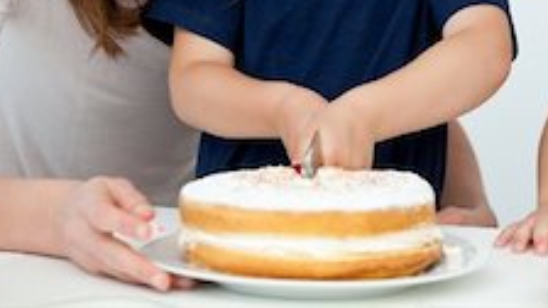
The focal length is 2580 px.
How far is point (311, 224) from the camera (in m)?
1.955
